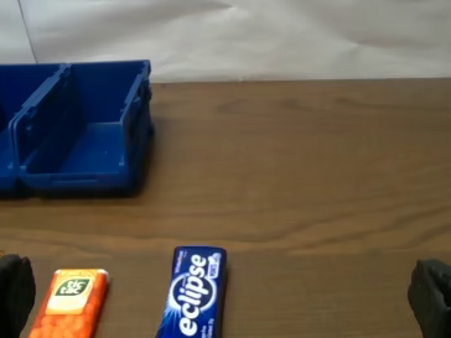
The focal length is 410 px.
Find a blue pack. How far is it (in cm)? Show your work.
Location: (187, 333)
Edges: (167, 298), (222, 303)
Span in the image = sqrt((222 - 167)**2 + (303 - 298)**2) = 55 px
Actual span ~ 3.5 cm
Depth = focal length * actual span / span in the image = 410 * 3.5 / 55 = 26.1 cm
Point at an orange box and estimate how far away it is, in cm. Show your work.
Location: (63, 327)
Edges: (43, 304), (97, 322)
Span in the image = sqrt((97 - 43)**2 + (322 - 304)**2) = 57 px
Actual span ~ 3.8 cm
Depth = focal length * actual span / span in the image = 410 * 3.8 / 57 = 27.3 cm
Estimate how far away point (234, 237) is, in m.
0.340
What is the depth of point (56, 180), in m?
0.361
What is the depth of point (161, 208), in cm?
37.3
